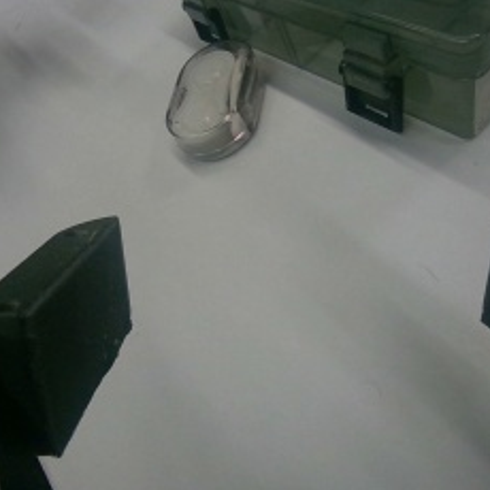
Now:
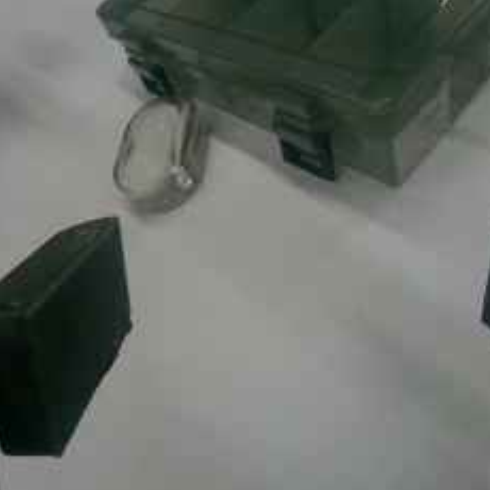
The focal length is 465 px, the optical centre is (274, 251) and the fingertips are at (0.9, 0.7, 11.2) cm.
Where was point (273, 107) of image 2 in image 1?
[343, 48]
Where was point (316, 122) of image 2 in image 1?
[390, 63]
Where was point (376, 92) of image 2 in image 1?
[463, 27]
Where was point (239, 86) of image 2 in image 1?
[303, 27]
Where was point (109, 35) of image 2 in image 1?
out of view
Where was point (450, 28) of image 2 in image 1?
out of view
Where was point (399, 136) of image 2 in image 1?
[483, 79]
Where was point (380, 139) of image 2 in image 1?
[461, 82]
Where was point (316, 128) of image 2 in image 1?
[389, 71]
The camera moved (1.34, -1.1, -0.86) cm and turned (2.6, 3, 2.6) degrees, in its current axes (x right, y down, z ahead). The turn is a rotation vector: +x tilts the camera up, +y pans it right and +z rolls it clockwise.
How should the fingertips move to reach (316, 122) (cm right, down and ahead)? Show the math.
Match in image 1: (390, 63)
Lens distortion: small
Corrected for the turn = (390, 63) rotated by (-2.6, -3, -2.6) degrees = (355, 85)
Shift in x = 355 − 316 = 39 px
Pixels from centre = 355 − 274 = 81 px
Depth = (focal length × move right − pixels from centre × move ahead) / shift = (465 × 1.34 − 81 × (-0.86)) / 39 = (623.1 − (-69.66)) / 39 = 692.76 / 39 = 17.8 cm
Right of the camera = (x − centre x) × depth / focal length = (316 − 274) × 17.8 / 465 = 1.6 cm
Down from the camera = (y − centre y) × depth / focal length = (122 − 251) × 17.8 / 465 = -4.9 cm
From the fingertips = (right, down, depth) − fingertips = (1.6, -4.9, 17.8) − (0.9, 0.7, 11.2) = (0.7, -5.6, 6.6) cm
Would closing now pinch that exact spot? no
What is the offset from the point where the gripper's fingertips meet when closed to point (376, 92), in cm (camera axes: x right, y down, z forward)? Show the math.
Match in image 1: (463, 27)
Lens distortion: small
Corrected for the turn = (463, 27) rotated by (-2.6, -3, -2.6) degrees = (422, 49)
Shift in x = 422 − 376 = 46 px
Pixels from centre = 422 − 274 = 148 px
Depth = (focal length × move right − pixels from centre × move ahead) / shift = (465 × 1.34 − 148 × (-0.86)) / 46 = (623.1 − (-127.28)) / 46 = 750.38 / 46 = 16.3 cm
Right of the camera = (x − centre x) × depth / focal length = (376 − 274) × 16.3 / 465 = 3.6 cm
Down from the camera = (y − centre y) × depth / focal length = (92 − 251) × 16.3 / 465 = -5.6 cm
From the fingertips = (right, down, depth) − fingertips = (3.6, -5.6, 16.3) − (0.9, 0.7, 11.2) = (2.7, -6.3, 5.1) cm
Would closing now pinch that exact spot? no
